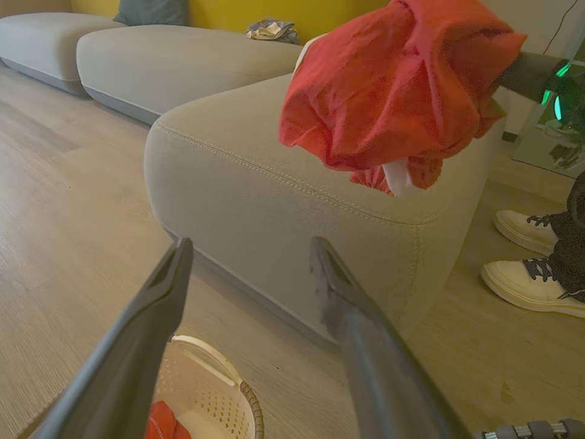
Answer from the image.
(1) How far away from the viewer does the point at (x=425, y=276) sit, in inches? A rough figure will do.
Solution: approximately 15 inches
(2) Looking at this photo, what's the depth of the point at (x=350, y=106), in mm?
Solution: approximately 203 millimetres
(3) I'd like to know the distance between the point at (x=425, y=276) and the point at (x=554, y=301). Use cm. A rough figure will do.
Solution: approximately 55 centimetres
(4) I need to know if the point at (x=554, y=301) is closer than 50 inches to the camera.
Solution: yes
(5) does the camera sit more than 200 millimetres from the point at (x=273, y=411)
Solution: yes
